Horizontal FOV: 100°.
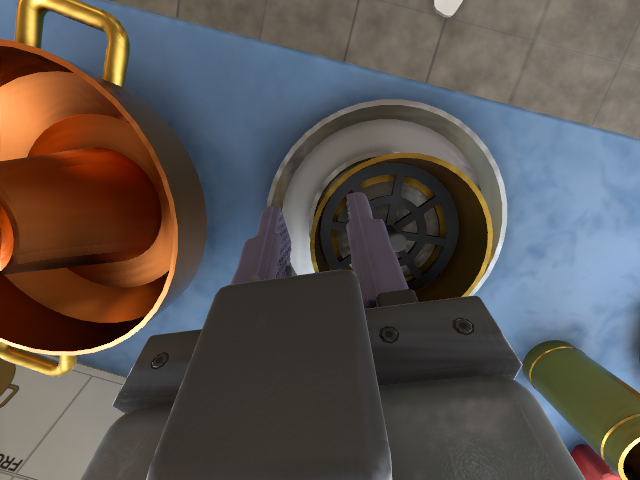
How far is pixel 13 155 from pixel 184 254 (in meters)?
0.202

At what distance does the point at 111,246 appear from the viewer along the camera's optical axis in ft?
0.715

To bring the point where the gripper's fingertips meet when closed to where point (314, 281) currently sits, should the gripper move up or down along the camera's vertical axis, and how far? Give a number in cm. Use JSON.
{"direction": "down", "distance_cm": 2.0}

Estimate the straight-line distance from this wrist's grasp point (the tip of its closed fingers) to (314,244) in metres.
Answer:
0.029

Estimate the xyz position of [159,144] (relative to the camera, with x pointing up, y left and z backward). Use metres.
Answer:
(0.064, 0.108, -0.180)

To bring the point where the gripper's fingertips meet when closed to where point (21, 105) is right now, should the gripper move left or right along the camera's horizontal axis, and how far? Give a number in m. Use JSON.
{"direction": "left", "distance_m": 0.246}

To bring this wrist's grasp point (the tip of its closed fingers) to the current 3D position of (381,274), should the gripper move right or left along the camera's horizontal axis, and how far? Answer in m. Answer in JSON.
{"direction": "right", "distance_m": 0.023}

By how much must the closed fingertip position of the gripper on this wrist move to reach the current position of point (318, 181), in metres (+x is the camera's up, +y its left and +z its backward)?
(0.042, 0.000, -0.088)

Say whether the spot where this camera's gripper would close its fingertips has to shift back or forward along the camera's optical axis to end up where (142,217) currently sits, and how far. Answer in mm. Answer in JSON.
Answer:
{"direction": "forward", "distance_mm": 76}

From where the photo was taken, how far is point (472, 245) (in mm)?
194

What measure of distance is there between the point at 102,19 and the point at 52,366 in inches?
10.87

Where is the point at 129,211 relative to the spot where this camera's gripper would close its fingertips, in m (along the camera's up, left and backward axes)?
(0.012, 0.156, -0.064)

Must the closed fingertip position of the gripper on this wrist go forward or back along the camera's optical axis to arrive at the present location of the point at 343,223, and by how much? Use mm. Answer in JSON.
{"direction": "forward", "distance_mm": 56}

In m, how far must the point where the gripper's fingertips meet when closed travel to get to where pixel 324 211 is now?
0.056

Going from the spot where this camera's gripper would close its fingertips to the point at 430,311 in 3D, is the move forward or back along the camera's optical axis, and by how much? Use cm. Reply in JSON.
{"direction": "back", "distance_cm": 8.8}

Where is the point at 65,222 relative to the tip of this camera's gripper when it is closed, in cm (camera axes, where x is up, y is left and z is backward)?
(0.0, 16.8, -2.1)

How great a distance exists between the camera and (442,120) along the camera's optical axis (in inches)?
8.58

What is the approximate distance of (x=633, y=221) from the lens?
24.6cm

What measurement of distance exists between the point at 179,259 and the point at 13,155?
0.668 feet

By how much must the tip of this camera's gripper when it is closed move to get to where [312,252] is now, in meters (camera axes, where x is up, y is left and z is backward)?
(-0.021, 0.004, -0.025)
